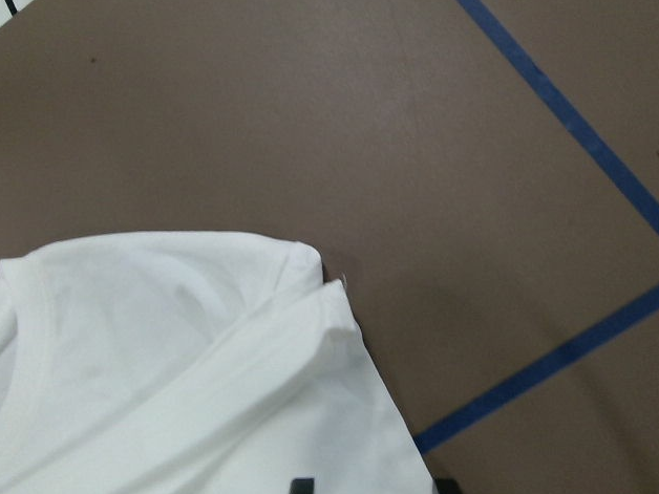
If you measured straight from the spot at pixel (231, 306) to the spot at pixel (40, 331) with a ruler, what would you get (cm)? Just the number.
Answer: 13.6
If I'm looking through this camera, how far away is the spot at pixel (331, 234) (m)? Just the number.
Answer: 0.276
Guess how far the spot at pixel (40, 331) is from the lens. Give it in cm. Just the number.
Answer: 30.9
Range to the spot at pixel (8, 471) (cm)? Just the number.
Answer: 29.9
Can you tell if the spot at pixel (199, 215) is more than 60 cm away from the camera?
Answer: no
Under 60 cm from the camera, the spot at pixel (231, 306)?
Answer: yes
